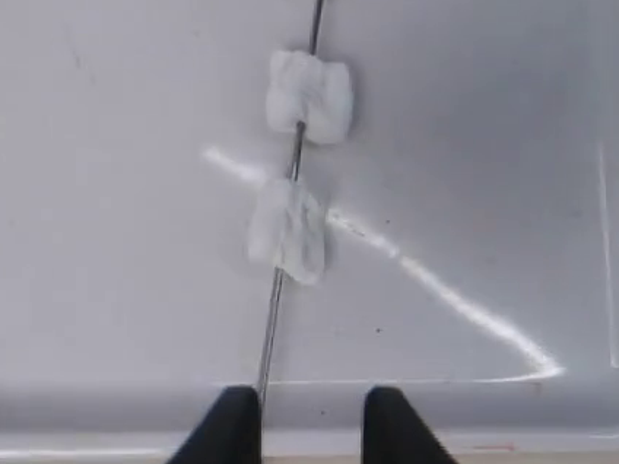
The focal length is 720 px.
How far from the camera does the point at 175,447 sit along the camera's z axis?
201mm

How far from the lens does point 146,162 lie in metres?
0.220

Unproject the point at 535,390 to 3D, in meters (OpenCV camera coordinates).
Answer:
(0.069, 0.049, 0.221)

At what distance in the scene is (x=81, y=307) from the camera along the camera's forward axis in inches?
8.14

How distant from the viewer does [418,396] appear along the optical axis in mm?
215

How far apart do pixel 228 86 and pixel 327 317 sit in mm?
80

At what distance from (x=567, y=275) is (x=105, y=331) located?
5.69 inches

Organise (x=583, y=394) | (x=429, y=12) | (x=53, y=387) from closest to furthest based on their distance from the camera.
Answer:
1. (x=53, y=387)
2. (x=583, y=394)
3. (x=429, y=12)

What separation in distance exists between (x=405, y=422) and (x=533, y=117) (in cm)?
16.8

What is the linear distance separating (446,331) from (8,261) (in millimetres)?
131

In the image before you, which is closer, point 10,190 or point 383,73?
point 10,190

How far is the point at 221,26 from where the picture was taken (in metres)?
0.234

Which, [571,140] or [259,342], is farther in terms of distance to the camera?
[571,140]

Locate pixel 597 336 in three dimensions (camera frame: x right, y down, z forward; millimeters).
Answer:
(91, 33, 229)

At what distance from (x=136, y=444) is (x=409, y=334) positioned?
0.281ft

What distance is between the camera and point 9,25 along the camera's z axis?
0.733 ft

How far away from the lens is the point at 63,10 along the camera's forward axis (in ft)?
0.746

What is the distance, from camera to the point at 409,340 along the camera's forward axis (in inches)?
8.59

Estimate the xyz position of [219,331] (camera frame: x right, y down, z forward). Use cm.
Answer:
(-2.6, 2.9, 21.1)

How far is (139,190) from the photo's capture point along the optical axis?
21.7cm

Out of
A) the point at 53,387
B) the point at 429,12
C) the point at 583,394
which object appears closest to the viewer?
the point at 53,387

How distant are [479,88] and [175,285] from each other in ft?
0.393

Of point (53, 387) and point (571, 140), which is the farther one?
point (571, 140)
